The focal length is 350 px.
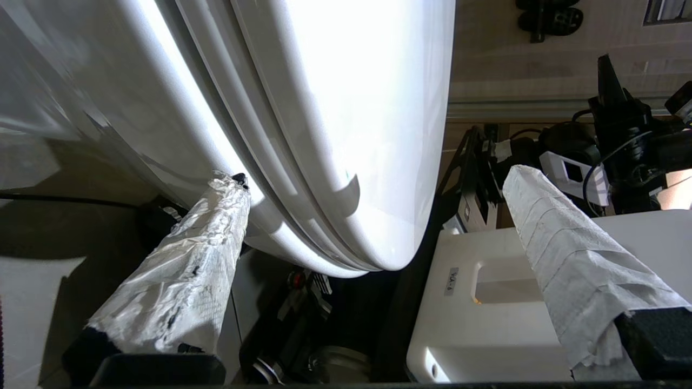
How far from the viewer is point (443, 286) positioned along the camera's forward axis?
366 mm

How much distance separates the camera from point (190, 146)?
0.424 ft

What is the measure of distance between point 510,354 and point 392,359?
0.11m

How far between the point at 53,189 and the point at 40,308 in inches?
5.89

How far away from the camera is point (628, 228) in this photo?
0.32 metres

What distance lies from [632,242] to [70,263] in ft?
2.11

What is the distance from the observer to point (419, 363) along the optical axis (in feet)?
1.06

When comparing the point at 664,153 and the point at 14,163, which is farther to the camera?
the point at 664,153

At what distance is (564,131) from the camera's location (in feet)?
1.89

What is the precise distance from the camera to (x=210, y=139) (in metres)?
0.13

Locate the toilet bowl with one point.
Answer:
[178,162]

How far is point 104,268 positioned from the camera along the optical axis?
19.49 inches

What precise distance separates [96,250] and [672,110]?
846 mm

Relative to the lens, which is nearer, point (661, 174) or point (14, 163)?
point (14, 163)

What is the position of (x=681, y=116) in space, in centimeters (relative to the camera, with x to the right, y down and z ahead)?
(46.6, -11.4, 48.3)

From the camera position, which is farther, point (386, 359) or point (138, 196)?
point (138, 196)

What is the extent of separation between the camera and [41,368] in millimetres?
432

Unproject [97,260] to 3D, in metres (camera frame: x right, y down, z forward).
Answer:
(-0.355, 0.088, 0.488)
